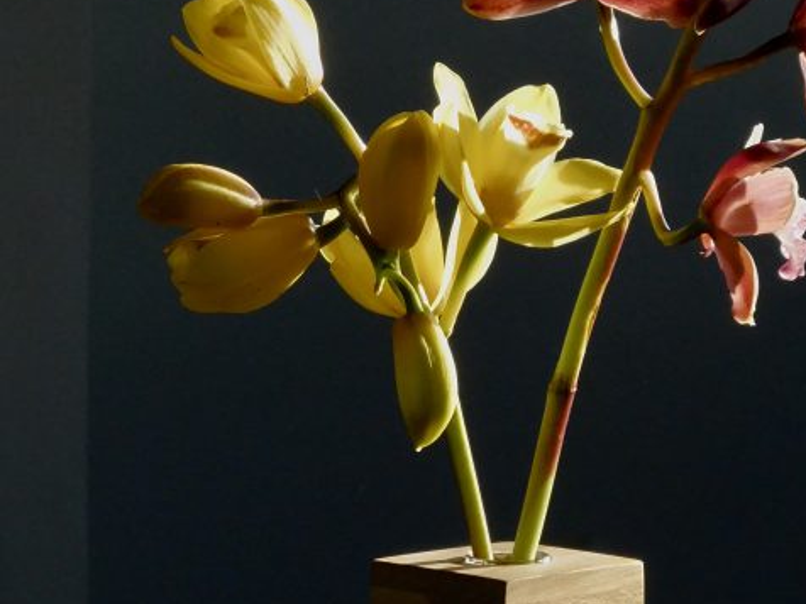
**Between the green stem at [595, 296] and the point at [520, 586], how far is it? (Unit: cm) Use a full sentence.**
The real-world distance between the point at [520, 586] and the green stem at [595, 296] is approximately 11.8 cm.

**the depth at the green stem at [595, 296]? (Unit: cm) Use a full sentence.**
The estimated depth of the green stem at [595, 296] from the camera is 116.4 cm.

**Is the camera more than 200 cm away from the point at [249, 43]?**
Nope

**Less than 60 cm from the camera: is that where the point at [520, 188] is?**
Nope

**Less than 200 cm between the lens and the point at [520, 586]?**
Yep

